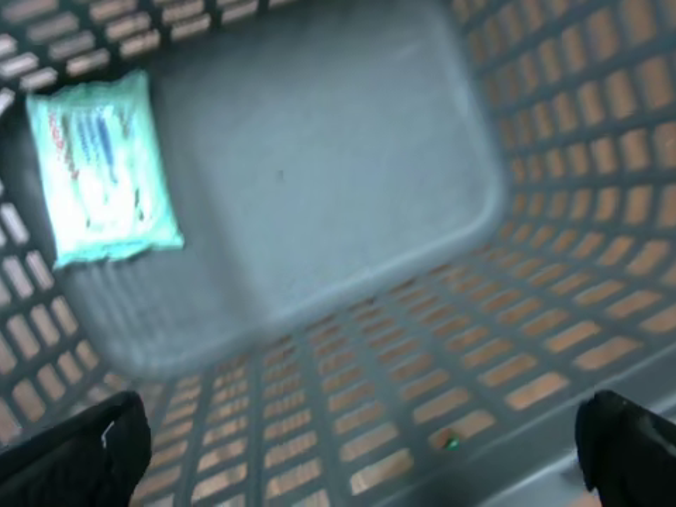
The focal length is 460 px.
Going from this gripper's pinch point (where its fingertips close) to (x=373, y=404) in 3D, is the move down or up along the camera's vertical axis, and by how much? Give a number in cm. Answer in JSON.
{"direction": "down", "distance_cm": 4.1}

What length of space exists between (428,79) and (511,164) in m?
0.096

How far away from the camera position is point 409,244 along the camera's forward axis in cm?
37.9

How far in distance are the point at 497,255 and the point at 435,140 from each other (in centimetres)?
10.9

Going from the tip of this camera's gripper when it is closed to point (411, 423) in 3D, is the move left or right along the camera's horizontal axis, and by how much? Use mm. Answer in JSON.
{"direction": "right", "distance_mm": 27}

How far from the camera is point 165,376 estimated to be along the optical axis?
1.181ft

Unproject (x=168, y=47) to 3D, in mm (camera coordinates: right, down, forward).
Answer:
(-122, -149, 339)

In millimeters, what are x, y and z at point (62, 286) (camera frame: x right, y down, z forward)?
(-196, 24, 339)

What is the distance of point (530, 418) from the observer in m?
0.171

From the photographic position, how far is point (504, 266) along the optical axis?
0.315 metres

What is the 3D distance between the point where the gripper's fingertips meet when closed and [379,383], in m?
0.150

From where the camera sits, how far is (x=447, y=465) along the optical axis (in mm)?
169

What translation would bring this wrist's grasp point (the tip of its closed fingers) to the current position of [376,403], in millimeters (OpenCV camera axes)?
(14, 40, 129)

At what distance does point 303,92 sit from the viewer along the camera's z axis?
1.168 feet

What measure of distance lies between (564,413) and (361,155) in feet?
0.830

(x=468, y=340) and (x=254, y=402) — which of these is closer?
(x=468, y=340)

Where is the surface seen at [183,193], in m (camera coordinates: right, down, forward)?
(-0.115, -0.045, 0.352)

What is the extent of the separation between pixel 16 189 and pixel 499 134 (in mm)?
359

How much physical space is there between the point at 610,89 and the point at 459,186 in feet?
0.475

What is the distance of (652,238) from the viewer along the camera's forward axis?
24.3cm

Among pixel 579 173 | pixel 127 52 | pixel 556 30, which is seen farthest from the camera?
pixel 127 52

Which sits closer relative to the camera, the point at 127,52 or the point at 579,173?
the point at 579,173

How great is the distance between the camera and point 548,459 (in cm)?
15.0

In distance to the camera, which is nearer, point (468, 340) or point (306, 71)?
point (468, 340)

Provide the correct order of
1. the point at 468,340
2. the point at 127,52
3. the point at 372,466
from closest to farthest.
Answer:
1. the point at 372,466
2. the point at 468,340
3. the point at 127,52

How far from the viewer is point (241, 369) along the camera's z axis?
0.332m

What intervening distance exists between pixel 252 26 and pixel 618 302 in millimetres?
311
